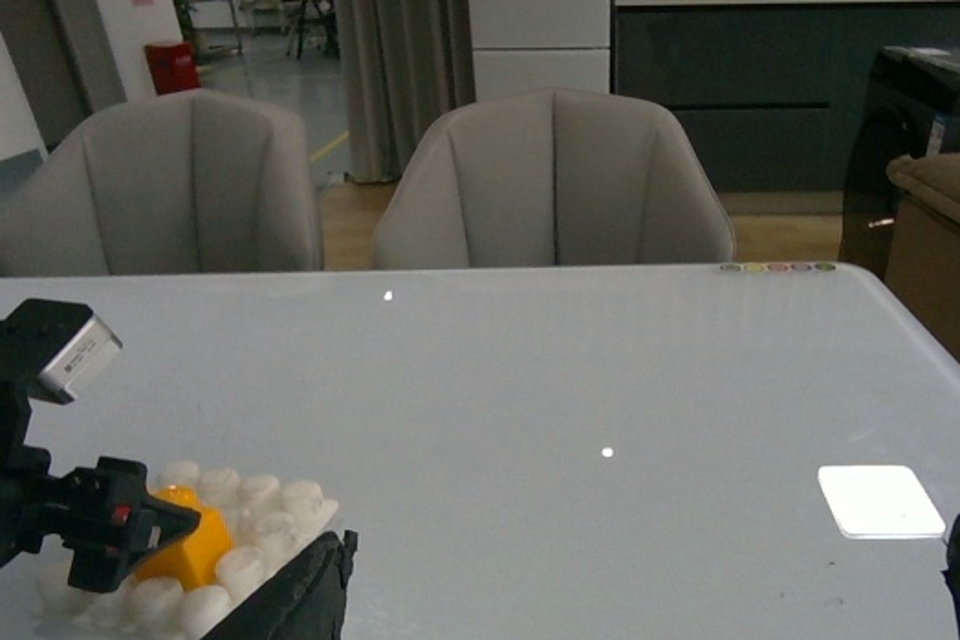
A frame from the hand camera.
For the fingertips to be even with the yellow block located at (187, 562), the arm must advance 217 millimeters.
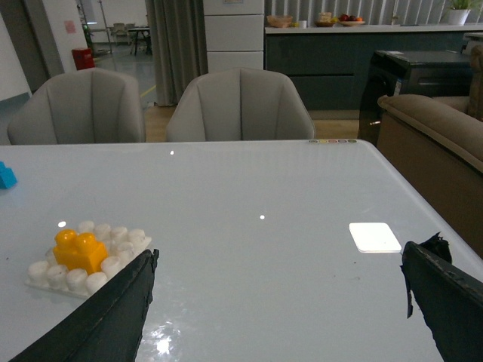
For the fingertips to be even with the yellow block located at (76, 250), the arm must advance 230 millimeters.
